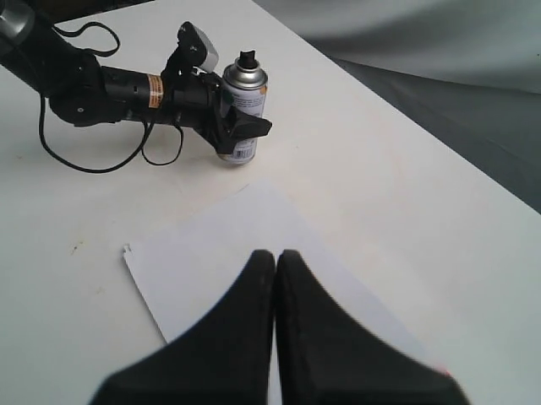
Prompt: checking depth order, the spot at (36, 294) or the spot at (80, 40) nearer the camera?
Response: the spot at (36, 294)

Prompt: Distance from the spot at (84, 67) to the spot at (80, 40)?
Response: 0.451m

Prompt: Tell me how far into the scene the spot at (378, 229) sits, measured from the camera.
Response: 0.563m

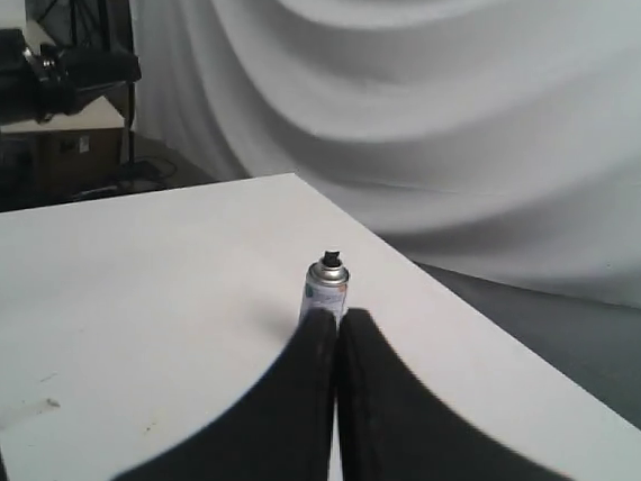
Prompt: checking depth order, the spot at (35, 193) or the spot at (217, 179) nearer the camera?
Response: the spot at (217, 179)

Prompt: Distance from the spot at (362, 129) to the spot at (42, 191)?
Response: 1.742m

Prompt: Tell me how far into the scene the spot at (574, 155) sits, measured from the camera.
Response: 0.989m

